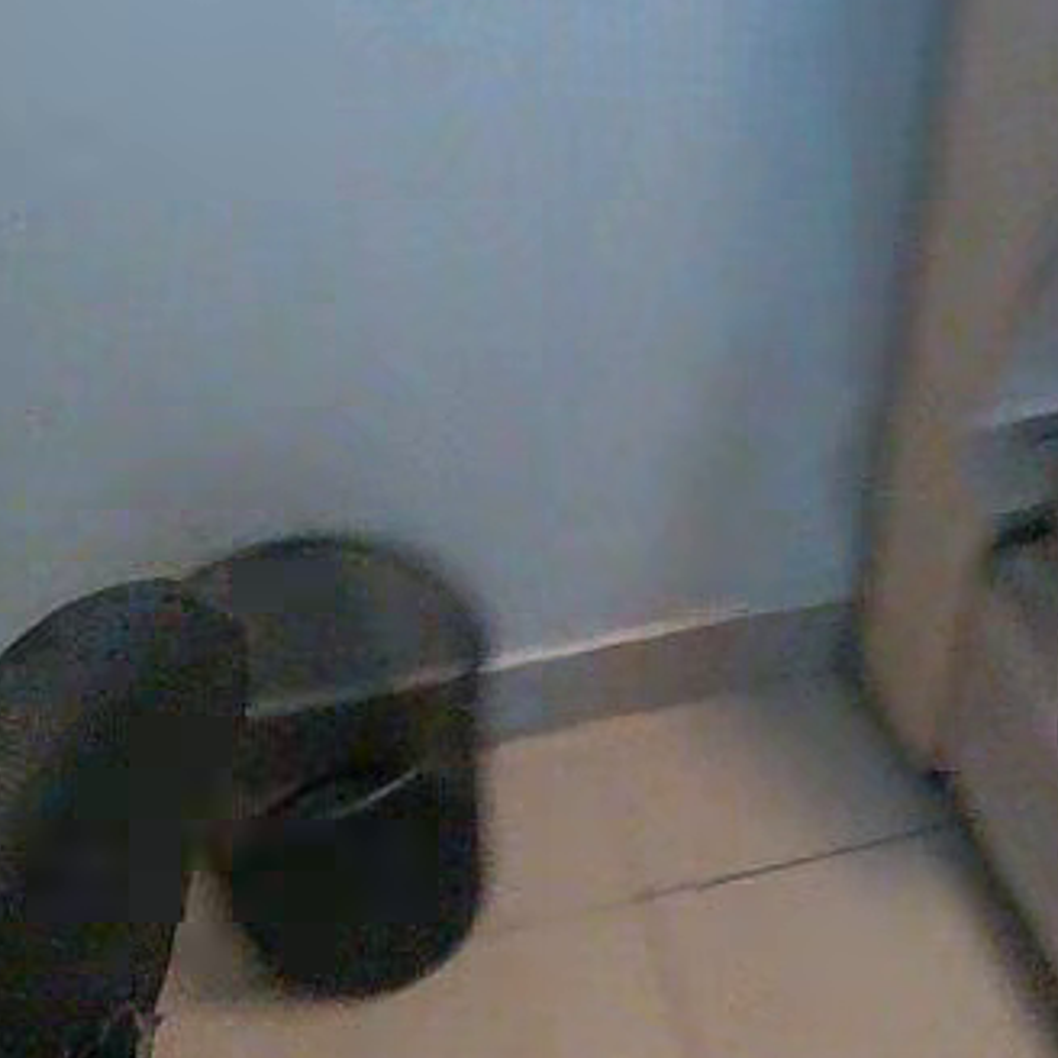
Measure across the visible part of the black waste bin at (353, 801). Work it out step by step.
Real span ≈ 32.6 cm
Edge pixels: (332, 537), (369, 991)
Span in pixels = √((369 - 332)² + (991 - 537)²) = 456 px
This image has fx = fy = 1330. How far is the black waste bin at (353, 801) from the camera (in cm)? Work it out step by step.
Distance = focal length · real span / span in pixels = 1330 · 32.6 / 456 = 95.1 cm
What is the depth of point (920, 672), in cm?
102.2
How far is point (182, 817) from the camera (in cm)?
8.7
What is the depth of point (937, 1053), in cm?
90.8
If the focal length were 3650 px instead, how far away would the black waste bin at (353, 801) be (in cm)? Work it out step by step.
Distance = focal length · real span / span in pixels = 3650 · 32.6 / 456 = 260.9 cm
